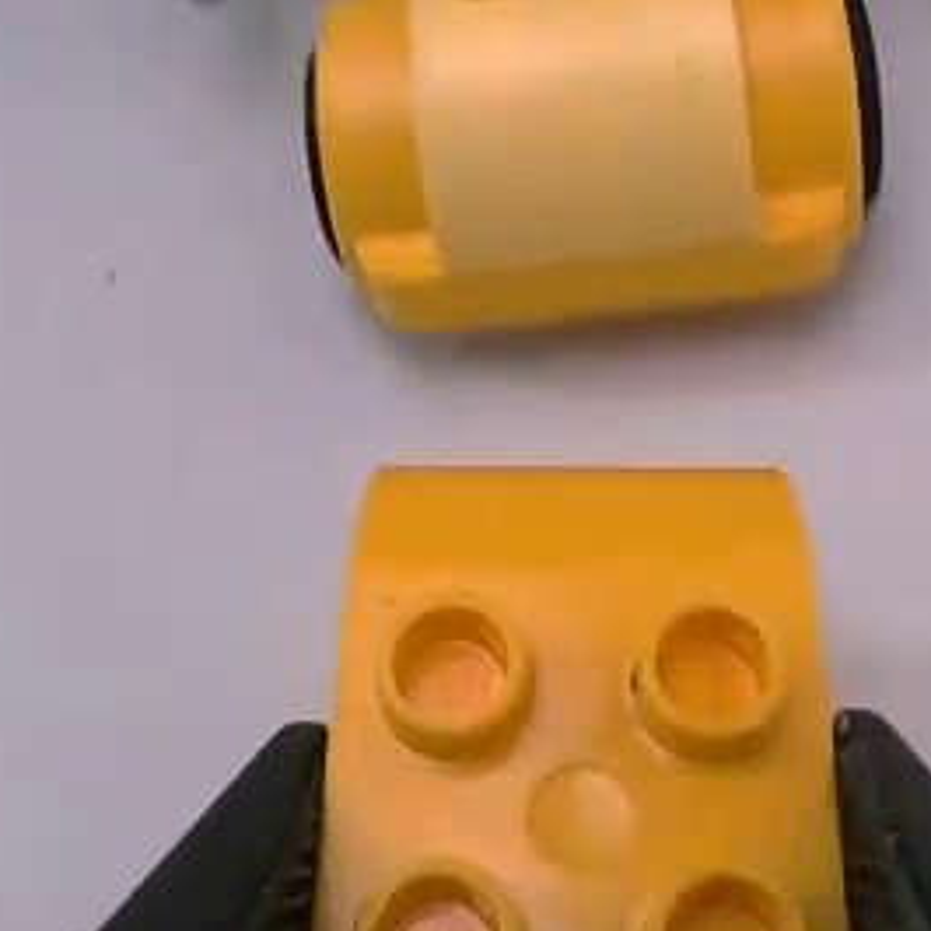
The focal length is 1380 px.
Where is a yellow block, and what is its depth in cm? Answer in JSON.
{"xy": [582, 869], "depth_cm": 8.1}
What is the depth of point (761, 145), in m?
0.14
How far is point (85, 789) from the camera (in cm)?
13.3
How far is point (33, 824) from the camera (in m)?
0.13
